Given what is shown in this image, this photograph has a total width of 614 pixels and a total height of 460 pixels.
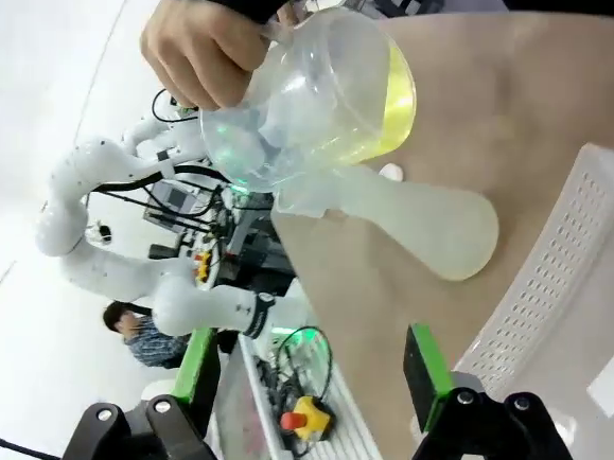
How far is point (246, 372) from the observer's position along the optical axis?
1.138 meters

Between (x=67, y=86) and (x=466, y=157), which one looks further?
(x=67, y=86)

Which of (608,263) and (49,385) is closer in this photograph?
(608,263)

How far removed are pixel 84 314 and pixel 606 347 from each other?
12.026ft

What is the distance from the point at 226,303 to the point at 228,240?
1243mm

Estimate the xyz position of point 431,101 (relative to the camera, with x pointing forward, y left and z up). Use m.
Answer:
(0.561, -0.196, 0.203)

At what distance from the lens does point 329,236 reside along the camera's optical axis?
0.732 m

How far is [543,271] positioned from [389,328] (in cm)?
26.7

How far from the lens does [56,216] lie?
0.680 m

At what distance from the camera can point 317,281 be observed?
71.9 centimetres

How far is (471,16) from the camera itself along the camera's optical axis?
1.685 ft

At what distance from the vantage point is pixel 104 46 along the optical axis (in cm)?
356.2

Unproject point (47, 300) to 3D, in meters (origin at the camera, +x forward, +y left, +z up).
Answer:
(2.886, 2.360, -0.629)

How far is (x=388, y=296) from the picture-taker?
1.711 ft

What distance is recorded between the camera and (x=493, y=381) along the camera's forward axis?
0.304m

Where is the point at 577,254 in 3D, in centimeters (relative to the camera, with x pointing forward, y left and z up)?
(26.5, -22.7, -1.9)

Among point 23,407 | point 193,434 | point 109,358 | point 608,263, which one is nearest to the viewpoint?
point 193,434

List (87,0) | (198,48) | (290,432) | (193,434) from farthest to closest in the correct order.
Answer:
(87,0) > (290,432) > (198,48) > (193,434)

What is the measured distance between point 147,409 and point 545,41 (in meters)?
0.525

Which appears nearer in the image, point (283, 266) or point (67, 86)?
point (283, 266)

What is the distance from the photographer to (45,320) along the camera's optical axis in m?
2.703

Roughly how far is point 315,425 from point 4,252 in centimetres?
393.8

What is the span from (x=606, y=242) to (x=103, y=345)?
344.1cm
